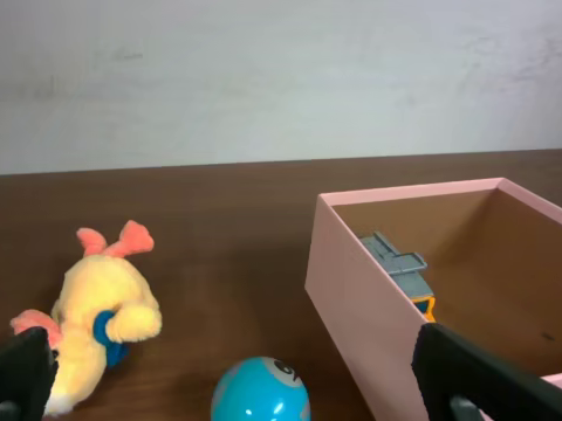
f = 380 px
(1) Wedging a spacer between the plush and the ball, should it be placed just left or right of the plush in the image?
Solution: right
(2) If the plush were dragged vertically to the bottom of the photo, would the bottom-right quarter contain it?
Solution: no
